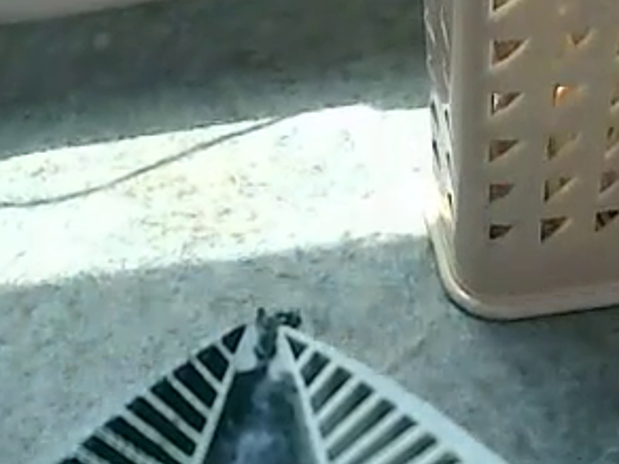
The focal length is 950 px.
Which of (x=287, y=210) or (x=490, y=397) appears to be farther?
(x=287, y=210)

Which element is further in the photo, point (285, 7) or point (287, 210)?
point (285, 7)

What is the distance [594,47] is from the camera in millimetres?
233

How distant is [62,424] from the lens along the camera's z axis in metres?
0.284

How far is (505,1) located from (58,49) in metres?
0.274

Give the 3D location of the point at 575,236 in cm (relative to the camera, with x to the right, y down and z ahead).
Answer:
(7.7, 0.1, 27.9)

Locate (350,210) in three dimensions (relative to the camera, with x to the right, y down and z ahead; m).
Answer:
(0.015, -0.008, 0.340)

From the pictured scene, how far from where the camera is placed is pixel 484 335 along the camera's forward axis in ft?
0.960

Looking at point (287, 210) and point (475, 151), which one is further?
point (287, 210)

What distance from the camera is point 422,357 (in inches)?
11.37

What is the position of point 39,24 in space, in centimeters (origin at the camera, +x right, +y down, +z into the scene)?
(-13.1, -10.1, 46.0)

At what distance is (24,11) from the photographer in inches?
18.19

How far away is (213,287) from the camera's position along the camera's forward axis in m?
0.319

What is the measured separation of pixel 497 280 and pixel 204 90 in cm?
17.1

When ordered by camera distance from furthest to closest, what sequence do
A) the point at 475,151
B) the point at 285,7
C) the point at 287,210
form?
the point at 285,7
the point at 287,210
the point at 475,151

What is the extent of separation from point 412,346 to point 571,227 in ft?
0.195

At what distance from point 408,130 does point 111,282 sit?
5.04 inches

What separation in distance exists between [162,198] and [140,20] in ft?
0.441

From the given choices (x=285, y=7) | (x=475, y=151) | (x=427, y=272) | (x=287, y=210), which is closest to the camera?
(x=475, y=151)

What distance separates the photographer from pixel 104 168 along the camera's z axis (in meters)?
0.372

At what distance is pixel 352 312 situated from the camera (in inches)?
12.01

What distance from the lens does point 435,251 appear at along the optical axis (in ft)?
1.041

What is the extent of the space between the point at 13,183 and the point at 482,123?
0.201 metres
